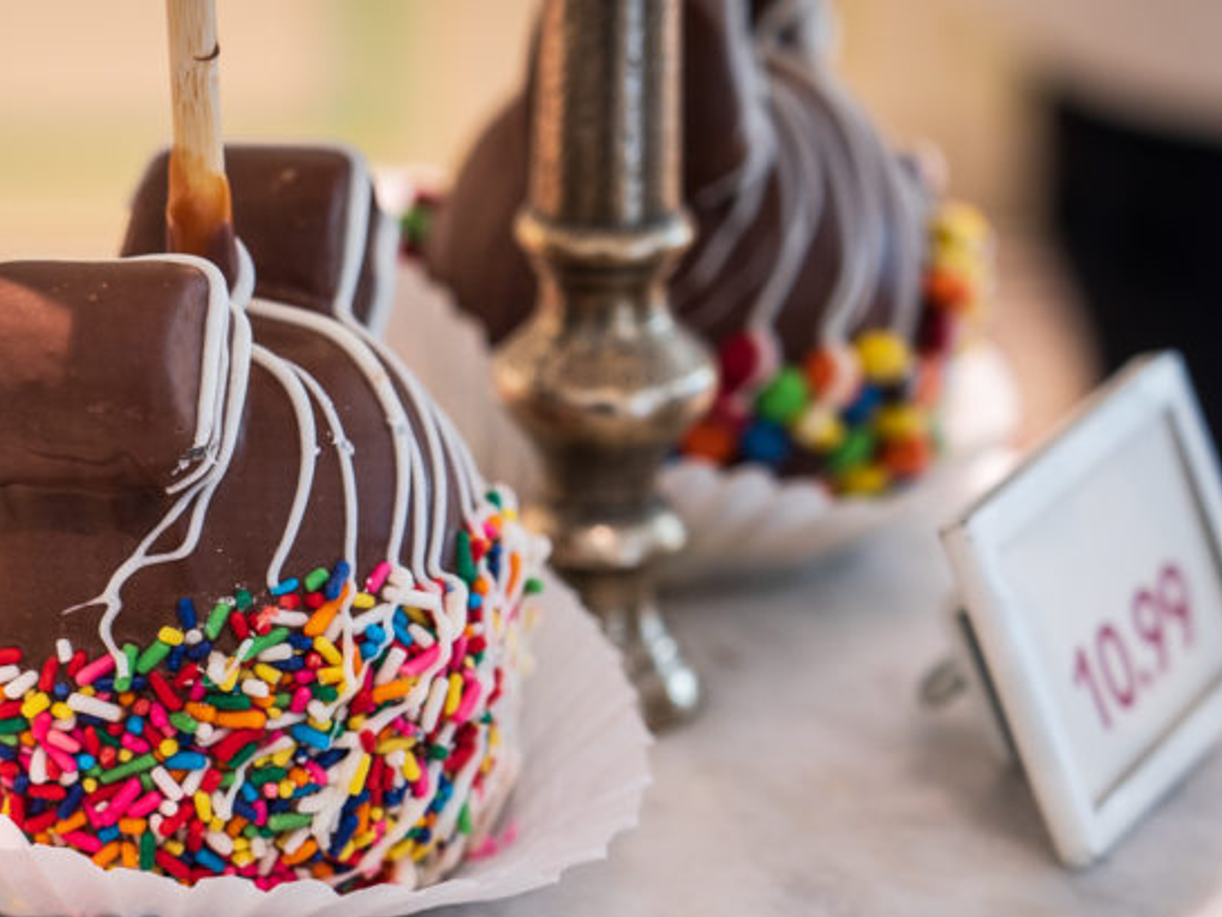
I'd like to know which is nearer the camera: the sprinkle covered base at x=223, y=723 or the price tag holder at x=1113, y=606. Answer in JSON. Answer: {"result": "sprinkle covered base"}
Please determine how far apart the price tag holder at x=1113, y=606 and the fluted paper cup at x=63, y=884 are. Use centimeters. Answer in JSON. Answer: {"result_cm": 16.2}
Please identify which of the white sign frame at x=1019, y=644 and the mouse ear shape at x=79, y=371 is nearest the camera. Answer in JSON. Answer: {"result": "mouse ear shape"}
